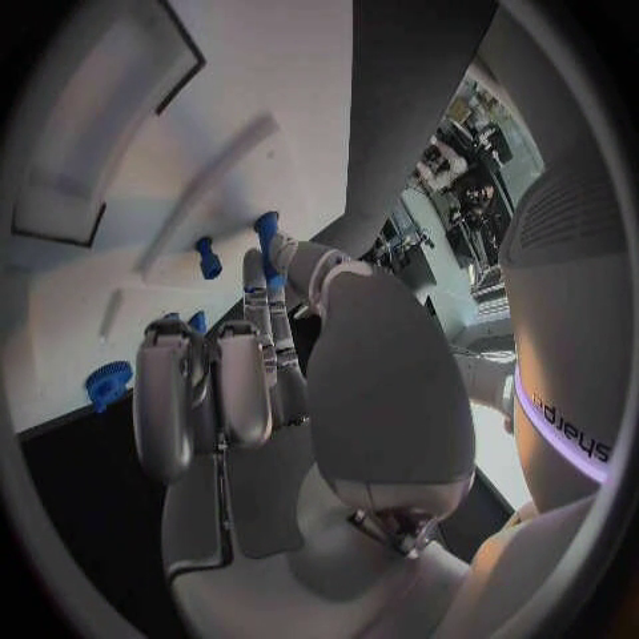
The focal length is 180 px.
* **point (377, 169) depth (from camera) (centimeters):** 17.5
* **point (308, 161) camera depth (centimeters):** 10.9
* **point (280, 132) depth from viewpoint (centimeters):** 7.7
